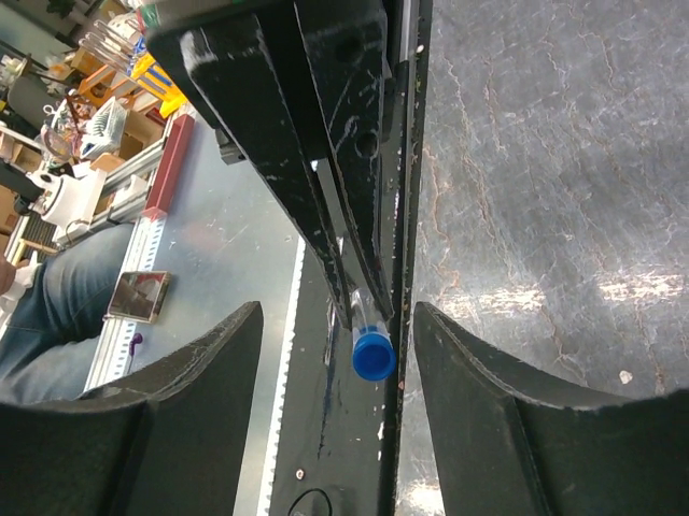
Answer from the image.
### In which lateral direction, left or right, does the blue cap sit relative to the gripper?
right

